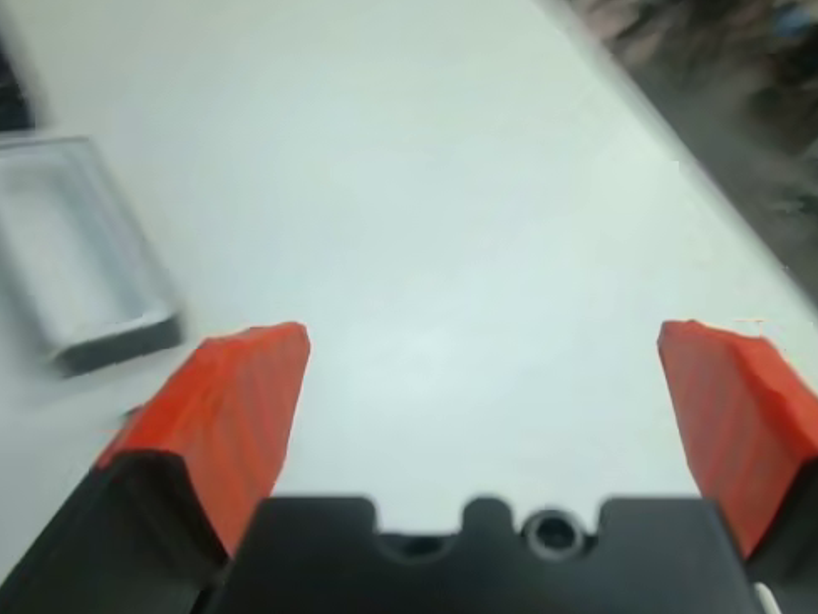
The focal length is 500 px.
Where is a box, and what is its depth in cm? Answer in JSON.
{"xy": [64, 249], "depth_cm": 20.6}
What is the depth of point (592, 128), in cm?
48.0
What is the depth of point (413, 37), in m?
0.412
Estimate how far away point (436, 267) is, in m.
0.309
